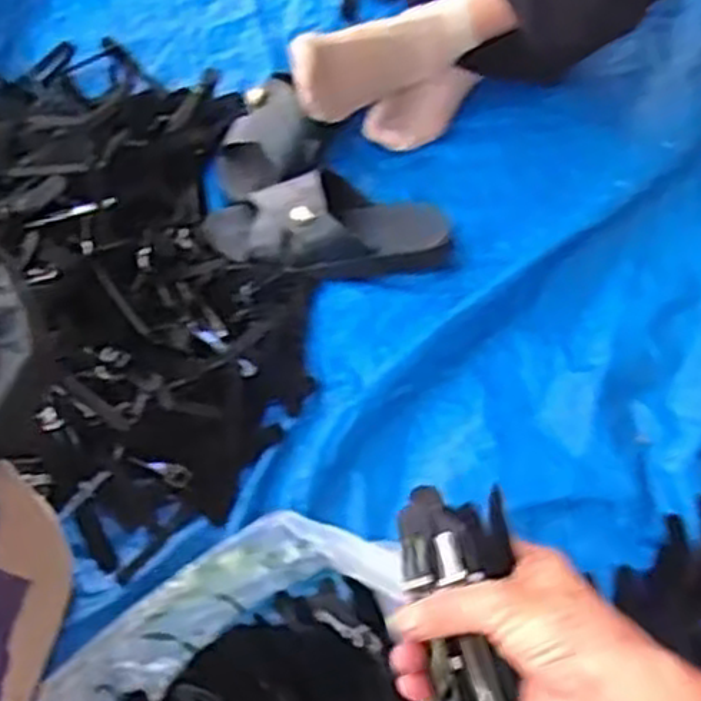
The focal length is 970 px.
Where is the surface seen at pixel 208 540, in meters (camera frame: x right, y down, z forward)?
(-0.118, 0.157, 0.799)

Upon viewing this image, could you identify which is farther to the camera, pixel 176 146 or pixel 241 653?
pixel 176 146

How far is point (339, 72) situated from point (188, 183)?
181mm

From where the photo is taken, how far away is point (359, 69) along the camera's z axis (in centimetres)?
91.2

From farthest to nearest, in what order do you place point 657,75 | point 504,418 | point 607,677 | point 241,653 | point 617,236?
1. point 657,75
2. point 617,236
3. point 504,418
4. point 241,653
5. point 607,677

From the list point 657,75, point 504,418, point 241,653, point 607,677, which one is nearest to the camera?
point 607,677

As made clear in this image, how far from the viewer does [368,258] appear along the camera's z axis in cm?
90.0

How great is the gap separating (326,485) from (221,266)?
22.3 centimetres

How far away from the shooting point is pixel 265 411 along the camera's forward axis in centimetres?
85.4

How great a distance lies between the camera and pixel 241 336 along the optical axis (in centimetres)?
86.9

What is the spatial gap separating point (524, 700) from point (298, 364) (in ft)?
1.613

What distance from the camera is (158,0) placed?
114.1 centimetres

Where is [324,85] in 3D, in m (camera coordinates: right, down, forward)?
(-0.024, -0.240, 0.897)

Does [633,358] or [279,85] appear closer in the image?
[633,358]

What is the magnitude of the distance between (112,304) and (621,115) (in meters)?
0.550

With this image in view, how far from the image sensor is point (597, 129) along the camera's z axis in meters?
1.008

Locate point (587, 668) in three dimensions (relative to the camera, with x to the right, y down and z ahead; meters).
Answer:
(0.096, 0.129, 0.389)

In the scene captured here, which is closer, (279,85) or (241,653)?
(241,653)

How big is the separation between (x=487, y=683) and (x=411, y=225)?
20.72 inches

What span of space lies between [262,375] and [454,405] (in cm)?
17.1

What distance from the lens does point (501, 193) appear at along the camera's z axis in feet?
3.185

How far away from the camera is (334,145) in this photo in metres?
1.002

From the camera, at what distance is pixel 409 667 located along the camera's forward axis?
0.448 meters
